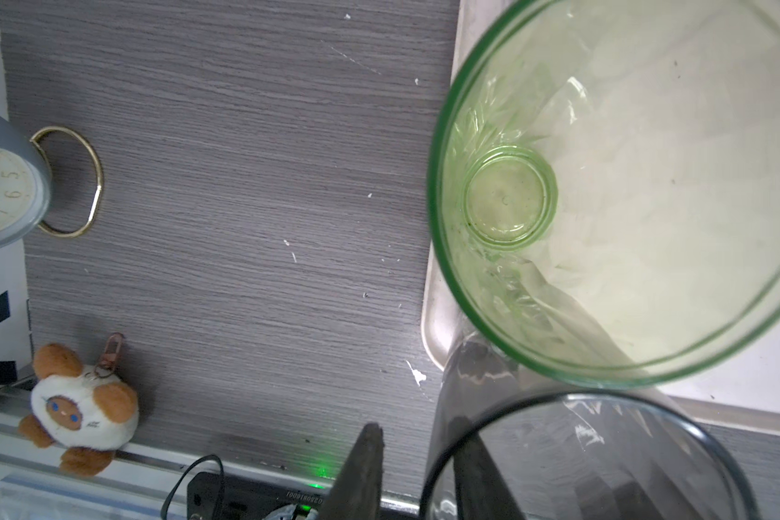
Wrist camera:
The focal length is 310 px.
**Question:** Find the left/right offset of the tall translucent green plastic tumbler near (637,174) relative to the tips of the gripper. Answer in meters.
**Answer:** Right by 0.130 m.

**Question:** Vertical offset of the tall translucent green plastic tumbler near (637,174) w.r.t. gripper axis, end-effector frame. Answer in meters.
**Answer:** Up by 0.051 m.

**Question:** How far in front of the tool tip does the tall translucent green plastic tumbler near (637,174) sit along the gripper's pointing direction, ignoring sideways offset? Answer in meters.
**Answer:** About 0.121 m.

**Question:** Project the fingertip-to-plush toy near (85,409) vector onto the approach axis: how long is it? Answer in meters.
**Answer:** About 0.091 m.

